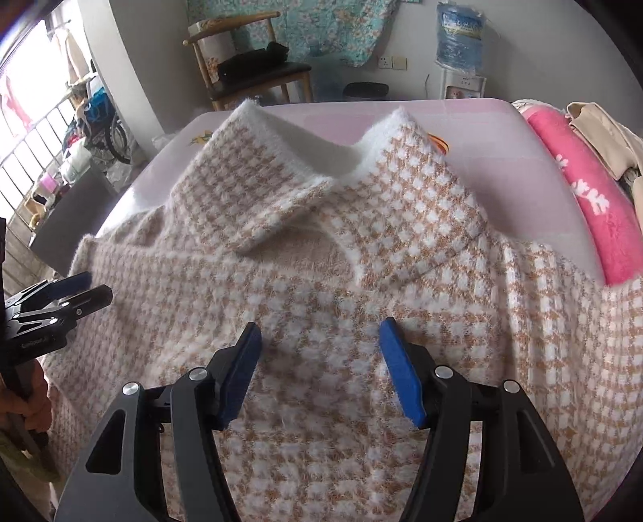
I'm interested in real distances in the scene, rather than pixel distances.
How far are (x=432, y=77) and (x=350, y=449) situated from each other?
63.97 inches

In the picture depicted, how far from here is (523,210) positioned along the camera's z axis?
15.3cm

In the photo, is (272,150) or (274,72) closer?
(272,150)

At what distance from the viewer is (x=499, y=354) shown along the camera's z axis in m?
0.100

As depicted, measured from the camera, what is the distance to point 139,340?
13.9 centimetres

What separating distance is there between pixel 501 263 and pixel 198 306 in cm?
19.8

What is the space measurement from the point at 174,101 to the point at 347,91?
991 millimetres

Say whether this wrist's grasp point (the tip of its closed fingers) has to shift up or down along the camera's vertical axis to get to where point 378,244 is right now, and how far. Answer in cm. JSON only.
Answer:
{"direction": "up", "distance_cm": 4.9}

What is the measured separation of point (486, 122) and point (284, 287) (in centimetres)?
31.3

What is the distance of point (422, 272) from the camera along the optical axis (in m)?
0.140

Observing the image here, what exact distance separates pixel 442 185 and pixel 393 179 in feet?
0.132

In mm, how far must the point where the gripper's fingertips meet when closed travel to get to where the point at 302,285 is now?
29

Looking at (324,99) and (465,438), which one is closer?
(465,438)

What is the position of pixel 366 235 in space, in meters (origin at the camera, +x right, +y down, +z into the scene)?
(0.031, -0.019, 0.158)

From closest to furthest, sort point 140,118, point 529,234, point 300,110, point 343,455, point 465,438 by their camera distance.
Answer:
point 465,438 < point 343,455 < point 529,234 < point 300,110 < point 140,118

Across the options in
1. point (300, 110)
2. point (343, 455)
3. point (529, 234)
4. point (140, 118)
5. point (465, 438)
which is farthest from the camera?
point (140, 118)

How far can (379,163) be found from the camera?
6.87 inches

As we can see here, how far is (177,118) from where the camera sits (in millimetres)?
1079

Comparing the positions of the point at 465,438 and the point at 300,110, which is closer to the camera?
the point at 465,438

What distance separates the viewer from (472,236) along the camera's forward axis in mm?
130

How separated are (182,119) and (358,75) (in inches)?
42.59

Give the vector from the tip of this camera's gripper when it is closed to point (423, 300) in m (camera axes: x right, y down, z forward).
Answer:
(0.058, -0.016, 0.001)

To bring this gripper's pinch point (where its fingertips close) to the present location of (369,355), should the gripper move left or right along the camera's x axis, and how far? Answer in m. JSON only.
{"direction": "right", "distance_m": 0.024}

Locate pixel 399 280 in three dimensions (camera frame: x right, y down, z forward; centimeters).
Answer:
(4.7, 0.9, 14.0)

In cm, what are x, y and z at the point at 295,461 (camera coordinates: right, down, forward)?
(-1.2, 9.5, 9.0)

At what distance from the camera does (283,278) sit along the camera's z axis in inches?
5.73

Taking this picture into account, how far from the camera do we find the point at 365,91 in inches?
40.55
